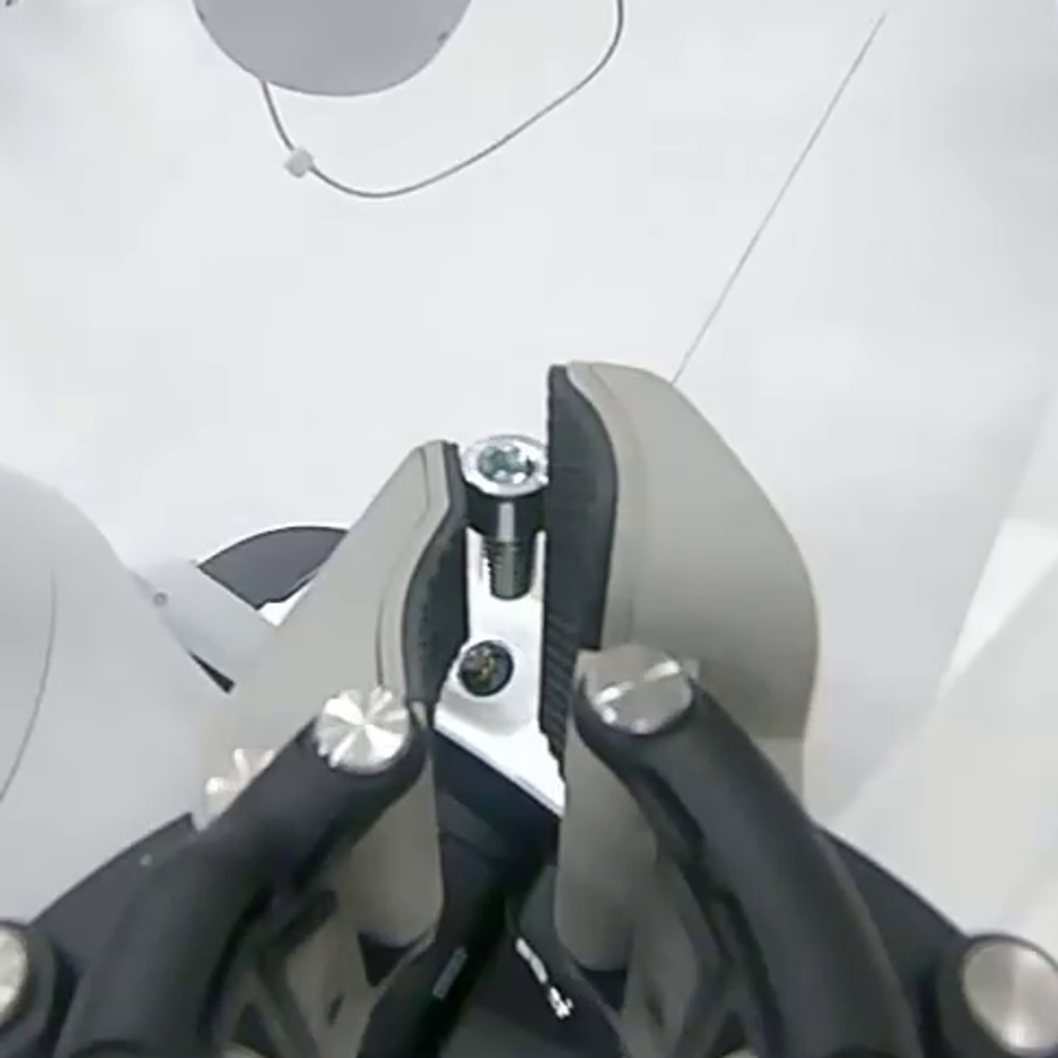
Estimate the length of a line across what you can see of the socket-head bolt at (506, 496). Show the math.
Actual size ≈ 1.8 cm
Edges: (501, 434), (516, 598)
Size in the image = √((516 - 501)² + (598 - 434)²) = 165 px
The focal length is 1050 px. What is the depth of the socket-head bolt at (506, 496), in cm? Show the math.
Distance = focal length × actual size / size in the image = 1050 × 1.8 / 165 = 11.5 cm
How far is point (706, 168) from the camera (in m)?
1.786
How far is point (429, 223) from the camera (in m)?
2.081
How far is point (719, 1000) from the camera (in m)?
0.068
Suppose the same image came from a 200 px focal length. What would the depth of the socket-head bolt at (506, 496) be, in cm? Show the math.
Distance = focal length × actual size / size in the image = 200 × 1.8 / 165 = 2.2 cm
